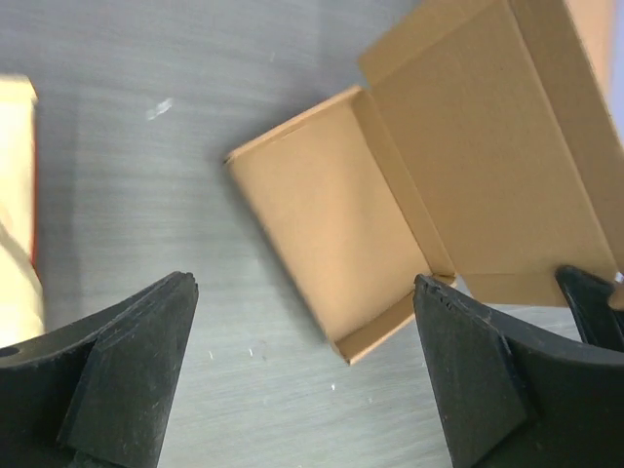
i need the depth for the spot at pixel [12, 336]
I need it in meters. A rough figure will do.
Somewhere near 0.22 m.
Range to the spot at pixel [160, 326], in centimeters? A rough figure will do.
Approximately 11 cm.
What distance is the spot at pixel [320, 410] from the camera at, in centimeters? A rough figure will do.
Roughly 37 cm.
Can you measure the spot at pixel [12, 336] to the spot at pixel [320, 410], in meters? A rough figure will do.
Looks like 0.26 m.
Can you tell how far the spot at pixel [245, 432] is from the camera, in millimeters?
330 mm from the camera.
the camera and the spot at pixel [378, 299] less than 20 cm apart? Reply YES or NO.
NO.
